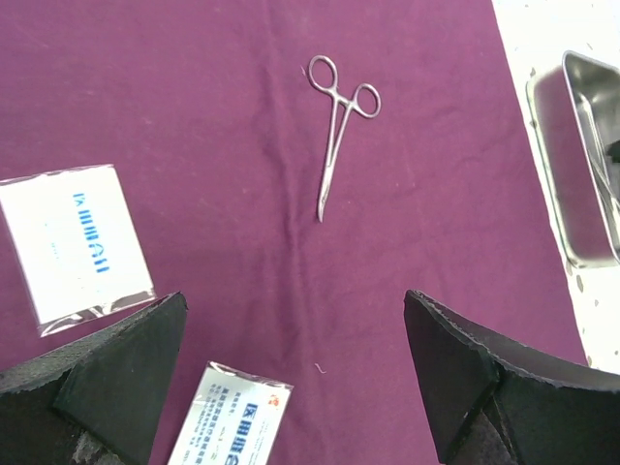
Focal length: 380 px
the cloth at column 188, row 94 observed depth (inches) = 8.6
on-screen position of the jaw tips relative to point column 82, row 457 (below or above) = above
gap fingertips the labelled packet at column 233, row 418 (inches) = 3.3
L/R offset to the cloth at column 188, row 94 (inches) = left: 2.6
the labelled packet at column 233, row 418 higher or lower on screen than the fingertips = lower
